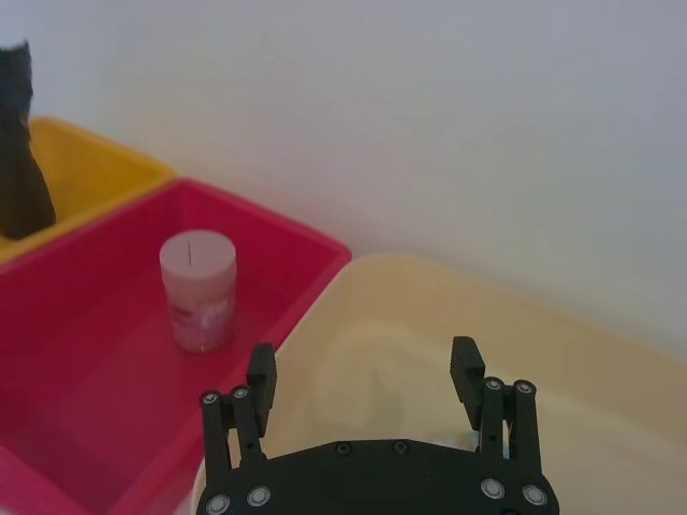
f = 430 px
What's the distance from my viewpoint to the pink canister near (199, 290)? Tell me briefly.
The distance between the lens and the pink canister near (199, 290) is 0.277 metres.
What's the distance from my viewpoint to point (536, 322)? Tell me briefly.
The distance between the lens and point (536, 322) is 0.326 metres.
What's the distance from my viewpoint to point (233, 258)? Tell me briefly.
The distance between the lens and point (233, 258) is 0.289 metres.
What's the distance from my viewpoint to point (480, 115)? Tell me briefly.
The distance between the lens and point (480, 115) is 0.328 metres.
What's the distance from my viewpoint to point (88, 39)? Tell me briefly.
The distance between the lens and point (88, 39) is 0.447 metres.
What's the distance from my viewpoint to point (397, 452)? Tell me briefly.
The distance between the lens and point (397, 452) is 0.108 metres.
